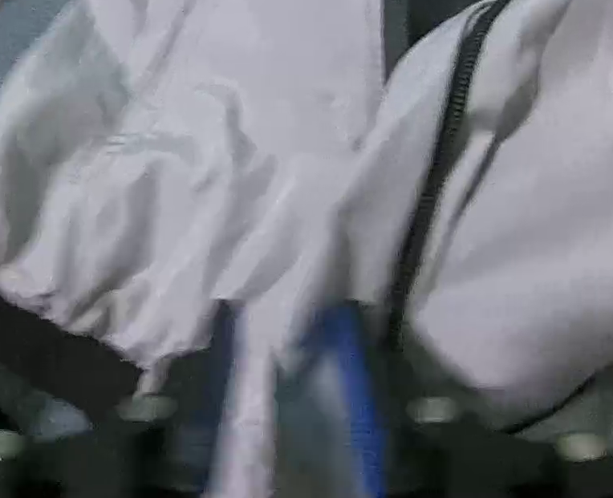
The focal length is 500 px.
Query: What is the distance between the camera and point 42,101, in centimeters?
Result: 21.4cm
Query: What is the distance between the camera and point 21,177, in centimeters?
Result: 20.8cm
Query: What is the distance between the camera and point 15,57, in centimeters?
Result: 37.8cm
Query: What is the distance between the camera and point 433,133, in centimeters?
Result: 11.8cm
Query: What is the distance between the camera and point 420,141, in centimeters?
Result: 11.9cm
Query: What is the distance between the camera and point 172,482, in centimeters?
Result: 7.1cm
